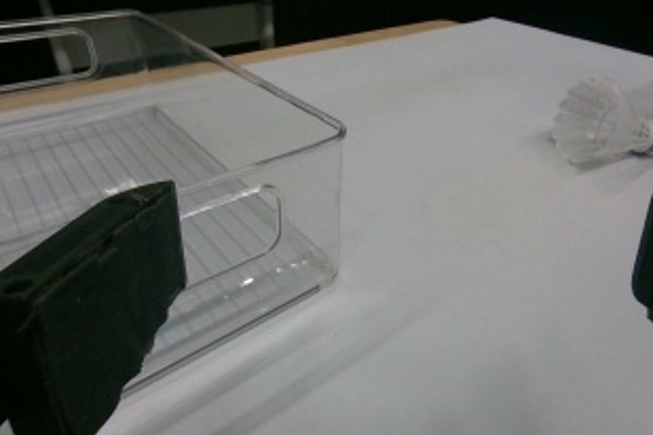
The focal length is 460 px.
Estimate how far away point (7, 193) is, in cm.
26.6
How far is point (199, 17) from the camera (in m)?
1.481
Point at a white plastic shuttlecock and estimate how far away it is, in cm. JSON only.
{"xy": [601, 129], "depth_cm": 31.9}
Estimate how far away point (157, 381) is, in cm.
17.0
